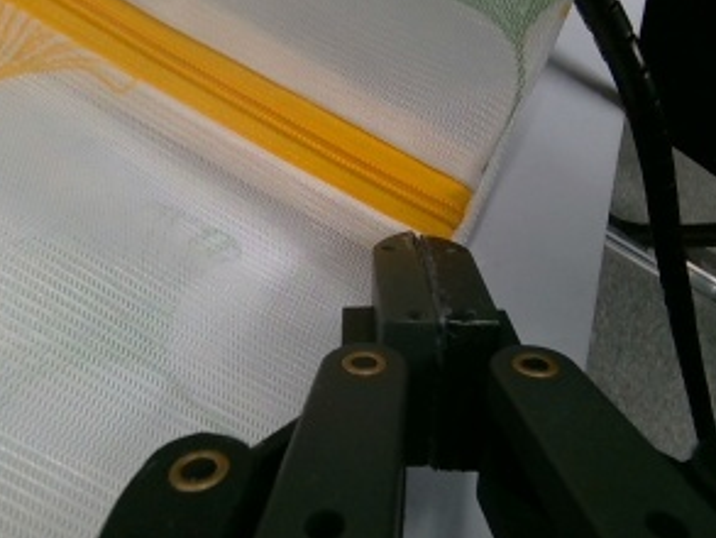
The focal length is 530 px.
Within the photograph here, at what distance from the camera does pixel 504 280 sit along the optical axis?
122 mm

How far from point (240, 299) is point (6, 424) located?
0.136 ft

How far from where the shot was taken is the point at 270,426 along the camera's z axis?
0.086 metres

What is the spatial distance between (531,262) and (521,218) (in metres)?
0.013

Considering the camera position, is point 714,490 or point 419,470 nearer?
point 714,490

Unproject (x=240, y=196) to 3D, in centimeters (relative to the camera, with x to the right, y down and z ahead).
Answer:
(-2.5, -1.5, 11.2)

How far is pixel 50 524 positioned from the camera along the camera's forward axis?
7.5cm

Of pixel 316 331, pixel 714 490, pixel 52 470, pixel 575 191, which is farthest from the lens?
pixel 575 191

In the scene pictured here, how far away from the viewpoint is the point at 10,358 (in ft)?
0.276

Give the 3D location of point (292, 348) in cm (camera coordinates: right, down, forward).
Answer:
(-1.2, 1.4, 9.6)

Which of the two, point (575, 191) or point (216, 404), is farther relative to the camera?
point (575, 191)

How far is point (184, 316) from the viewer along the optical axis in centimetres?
9.6

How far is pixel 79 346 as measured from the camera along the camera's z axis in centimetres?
8.7

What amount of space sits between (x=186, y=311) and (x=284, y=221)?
0.029 meters

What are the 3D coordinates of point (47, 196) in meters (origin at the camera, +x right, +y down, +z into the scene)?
(-0.058, -0.013, 0.099)

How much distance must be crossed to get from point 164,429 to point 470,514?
0.183 feet

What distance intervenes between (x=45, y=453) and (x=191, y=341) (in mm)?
28

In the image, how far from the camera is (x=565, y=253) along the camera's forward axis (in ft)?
0.446

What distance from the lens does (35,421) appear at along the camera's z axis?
0.265ft

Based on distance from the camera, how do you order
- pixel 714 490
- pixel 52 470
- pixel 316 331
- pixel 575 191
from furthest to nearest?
1. pixel 575 191
2. pixel 316 331
3. pixel 52 470
4. pixel 714 490

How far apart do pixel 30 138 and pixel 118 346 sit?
0.155 ft

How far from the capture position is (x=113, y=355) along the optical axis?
0.088 m

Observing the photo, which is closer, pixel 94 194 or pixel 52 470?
pixel 52 470
